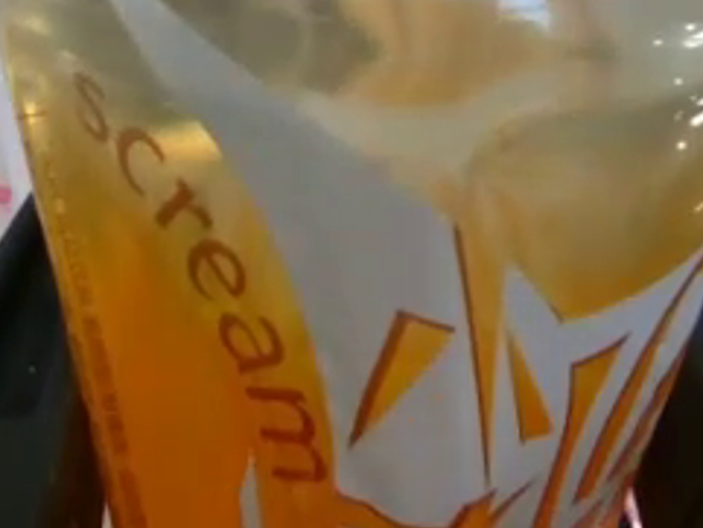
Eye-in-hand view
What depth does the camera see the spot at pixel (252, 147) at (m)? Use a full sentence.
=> In camera coordinates, the spot at pixel (252, 147) has a depth of 0.063 m.
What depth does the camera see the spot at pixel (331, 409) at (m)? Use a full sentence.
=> In camera coordinates, the spot at pixel (331, 409) has a depth of 0.073 m.
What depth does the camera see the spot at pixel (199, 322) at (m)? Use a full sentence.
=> In camera coordinates, the spot at pixel (199, 322) has a depth of 0.071 m.
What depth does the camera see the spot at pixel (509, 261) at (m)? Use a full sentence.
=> In camera coordinates, the spot at pixel (509, 261) has a depth of 0.068 m.
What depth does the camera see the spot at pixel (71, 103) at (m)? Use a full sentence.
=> In camera coordinates, the spot at pixel (71, 103) has a depth of 0.067 m.
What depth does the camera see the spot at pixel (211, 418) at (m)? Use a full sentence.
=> In camera coordinates, the spot at pixel (211, 418) has a depth of 0.076 m.
